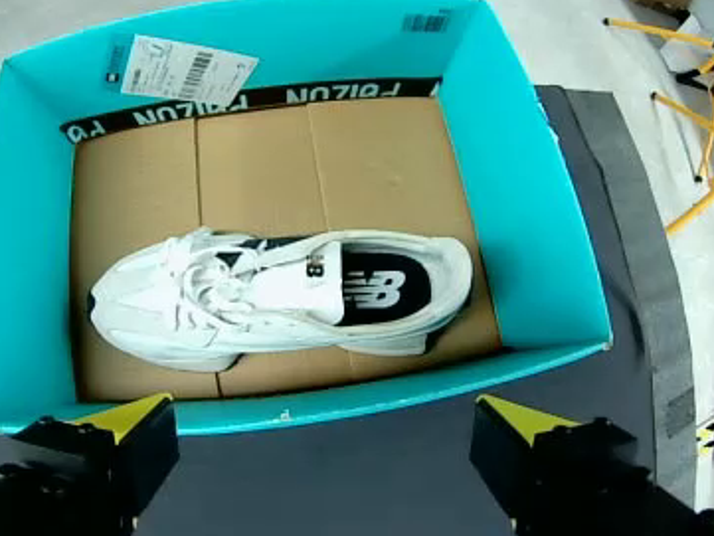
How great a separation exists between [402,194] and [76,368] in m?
0.347

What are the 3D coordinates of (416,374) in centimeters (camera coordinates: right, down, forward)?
(5.1, 9.1, 34.3)

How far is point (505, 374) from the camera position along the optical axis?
212 mm

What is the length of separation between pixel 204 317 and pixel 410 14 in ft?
0.915

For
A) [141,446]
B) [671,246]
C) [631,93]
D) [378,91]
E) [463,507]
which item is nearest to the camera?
[141,446]

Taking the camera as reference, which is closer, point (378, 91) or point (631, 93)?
point (378, 91)

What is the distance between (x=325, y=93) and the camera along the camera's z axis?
0.385 m

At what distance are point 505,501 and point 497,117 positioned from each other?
11.70 inches

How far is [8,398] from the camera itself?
201 millimetres

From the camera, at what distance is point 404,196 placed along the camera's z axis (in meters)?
0.388

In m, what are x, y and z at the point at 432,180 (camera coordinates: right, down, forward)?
(0.074, -0.084, 0.395)

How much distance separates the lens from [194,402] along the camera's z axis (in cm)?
30.6

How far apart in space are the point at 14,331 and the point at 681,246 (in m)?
1.942

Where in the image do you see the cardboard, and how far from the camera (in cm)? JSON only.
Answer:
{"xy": [260, 171], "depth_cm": 37.5}

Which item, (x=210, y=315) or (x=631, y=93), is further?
(x=631, y=93)

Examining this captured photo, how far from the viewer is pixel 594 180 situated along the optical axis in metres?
0.434

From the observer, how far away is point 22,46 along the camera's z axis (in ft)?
3.990

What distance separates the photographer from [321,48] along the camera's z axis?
1.034ft
